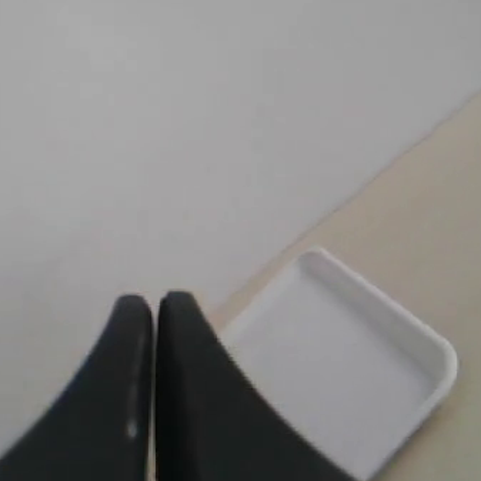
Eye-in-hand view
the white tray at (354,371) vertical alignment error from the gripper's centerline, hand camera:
down 0.244 meters
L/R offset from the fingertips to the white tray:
right 0.143 meters
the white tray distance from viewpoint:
0.497 meters
